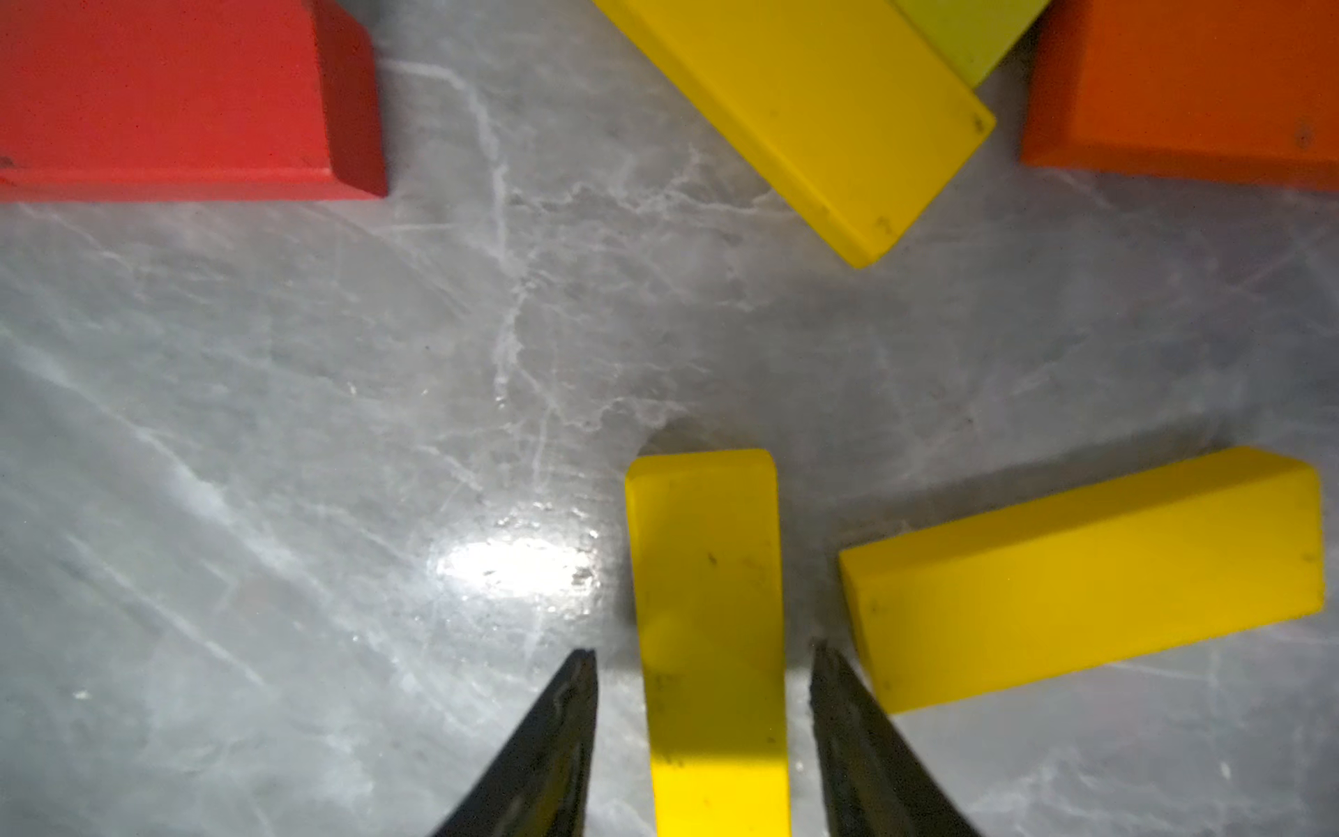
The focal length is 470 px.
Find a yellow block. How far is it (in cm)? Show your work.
Position in the image: (706, 580)
Edge pixels: (640, 649), (783, 642)
Size in pixels = √((783 − 640)² + (649 − 642)²) = 143 px
Real size ≈ 2.9 cm
Depth = focal length × real size / size in pixels = 470 × 2.9 / 143 = 9.5 cm
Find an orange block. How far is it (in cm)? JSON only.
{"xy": [1188, 86], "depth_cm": 7.9}
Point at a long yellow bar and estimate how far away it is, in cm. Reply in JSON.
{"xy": [811, 123], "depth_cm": 8.0}
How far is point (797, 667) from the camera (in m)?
0.11
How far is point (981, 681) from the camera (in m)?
0.10
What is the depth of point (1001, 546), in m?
0.09
